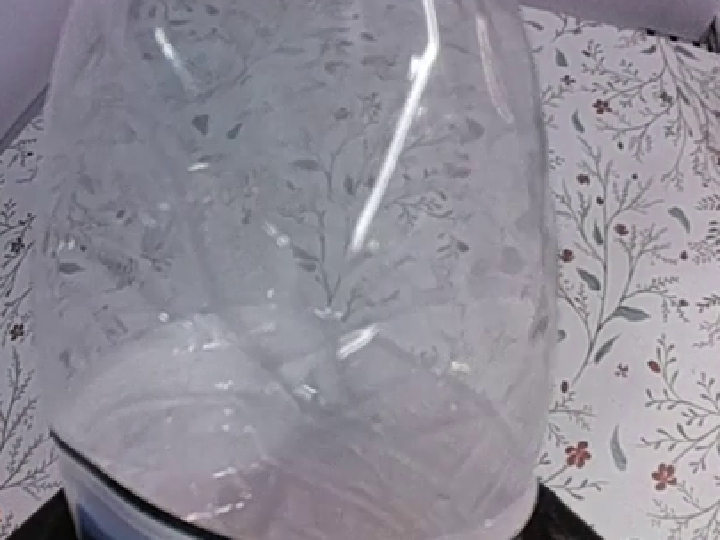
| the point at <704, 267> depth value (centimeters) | 43.4 |
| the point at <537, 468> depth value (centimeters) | 36.5 |
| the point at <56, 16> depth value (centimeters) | 59.5 |
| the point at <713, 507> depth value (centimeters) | 33.8 |
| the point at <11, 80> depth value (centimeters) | 56.2 |
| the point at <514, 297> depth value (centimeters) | 43.1 |
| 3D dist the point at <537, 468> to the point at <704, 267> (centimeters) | 21.5 |
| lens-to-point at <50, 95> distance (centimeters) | 58.8 |
